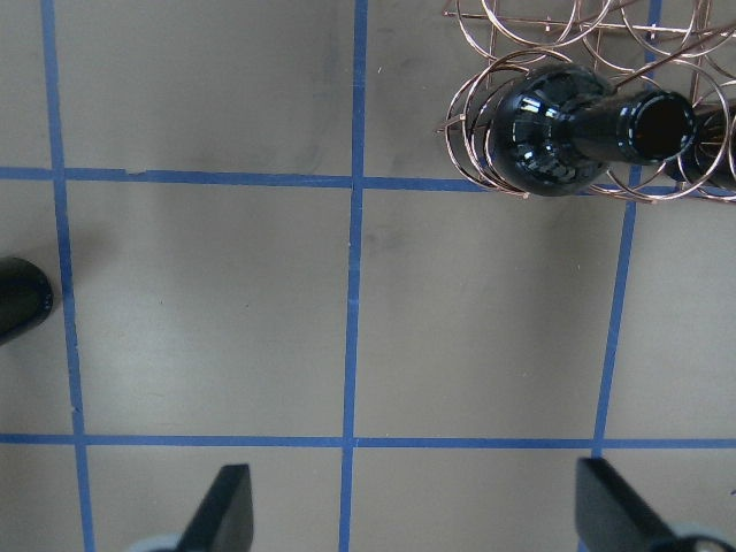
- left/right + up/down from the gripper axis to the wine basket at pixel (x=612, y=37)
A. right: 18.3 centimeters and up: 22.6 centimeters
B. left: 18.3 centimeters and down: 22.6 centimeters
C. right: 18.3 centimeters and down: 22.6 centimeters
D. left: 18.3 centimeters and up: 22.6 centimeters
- A.
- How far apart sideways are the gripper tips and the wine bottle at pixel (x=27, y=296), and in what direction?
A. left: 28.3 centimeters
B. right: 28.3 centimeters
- A.
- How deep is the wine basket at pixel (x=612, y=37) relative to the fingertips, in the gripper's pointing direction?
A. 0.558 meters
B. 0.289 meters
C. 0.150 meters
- B.
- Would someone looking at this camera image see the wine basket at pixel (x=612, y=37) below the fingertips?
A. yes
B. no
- B.
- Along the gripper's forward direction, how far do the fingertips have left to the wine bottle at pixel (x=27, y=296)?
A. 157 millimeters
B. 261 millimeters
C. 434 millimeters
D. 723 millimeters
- B.
